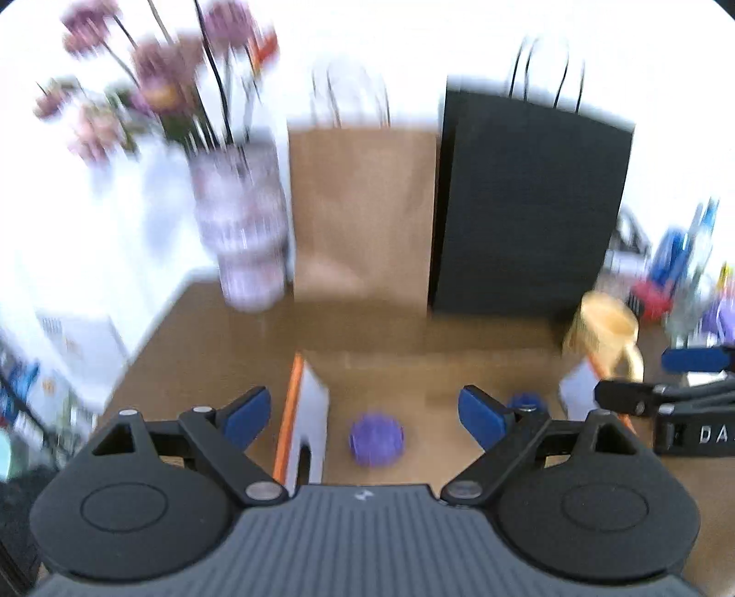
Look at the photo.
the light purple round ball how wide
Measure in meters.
0.055 m.
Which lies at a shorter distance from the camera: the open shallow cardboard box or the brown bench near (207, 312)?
The open shallow cardboard box.
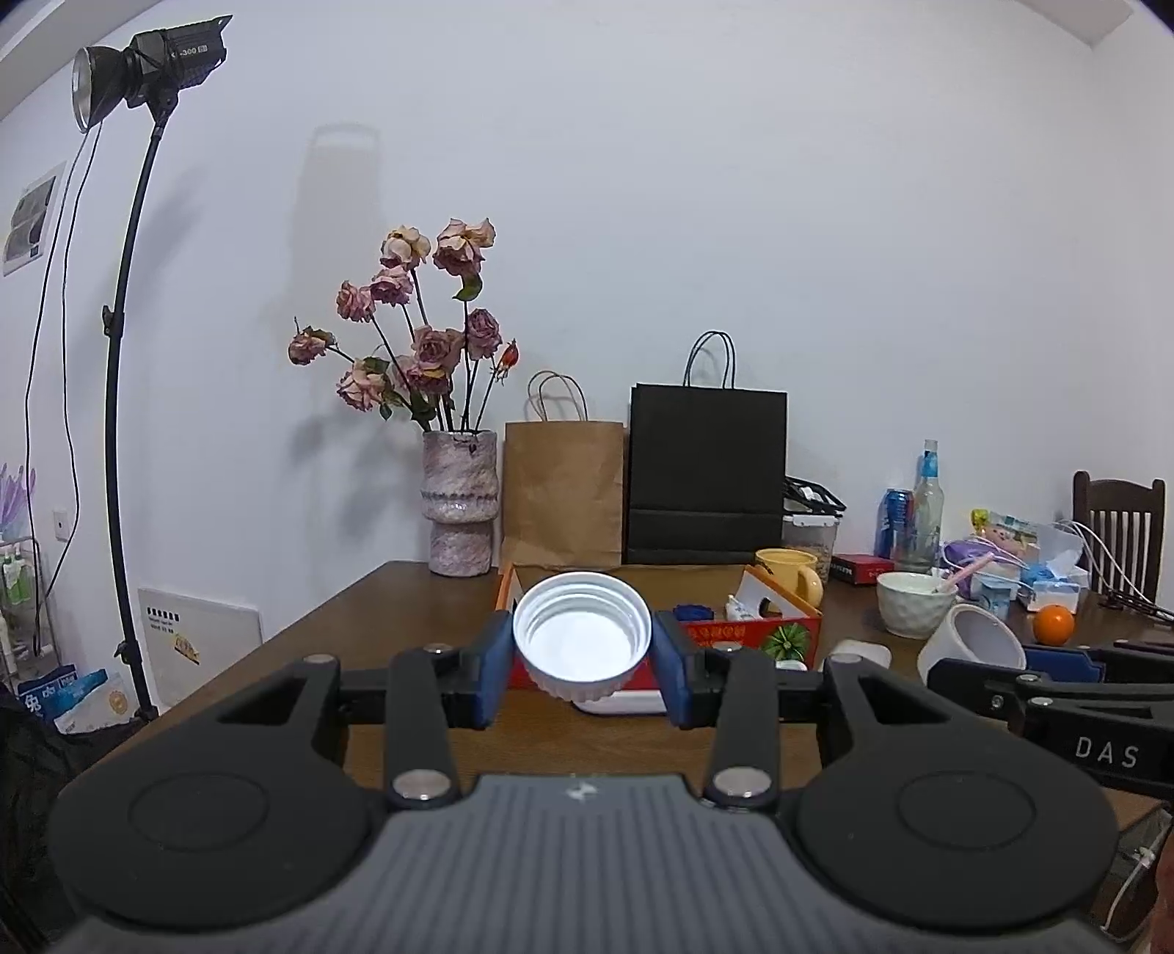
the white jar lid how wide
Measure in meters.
0.038 m.
